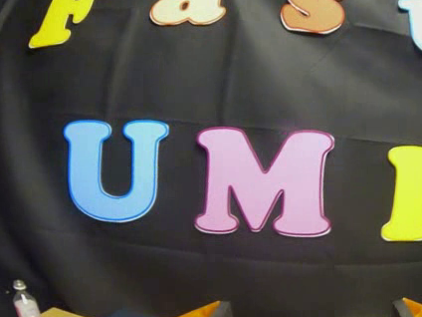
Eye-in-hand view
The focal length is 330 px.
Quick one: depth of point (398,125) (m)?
0.779 meters
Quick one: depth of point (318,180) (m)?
0.803 meters
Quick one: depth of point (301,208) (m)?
0.803 meters
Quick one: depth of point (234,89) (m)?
0.864 meters
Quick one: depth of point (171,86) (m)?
0.893 meters
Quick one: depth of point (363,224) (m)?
0.770 meters
